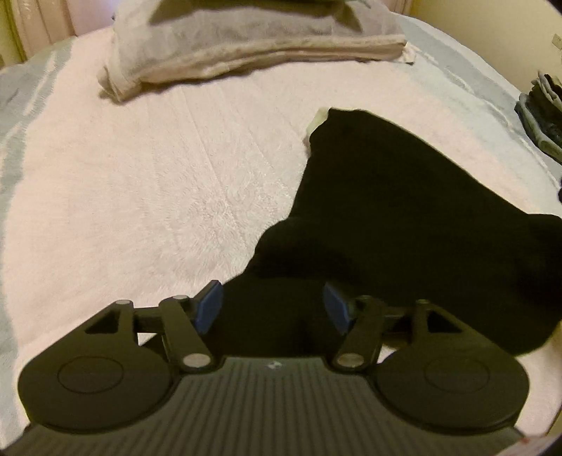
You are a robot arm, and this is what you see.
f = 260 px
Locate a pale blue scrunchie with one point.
no pale blue scrunchie in this image

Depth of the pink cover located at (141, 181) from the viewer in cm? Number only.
27.8

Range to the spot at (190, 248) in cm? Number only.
24.0

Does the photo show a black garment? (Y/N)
Y

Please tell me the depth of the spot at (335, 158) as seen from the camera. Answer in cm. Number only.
29.7

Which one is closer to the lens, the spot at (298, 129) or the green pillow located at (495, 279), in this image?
no green pillow in view

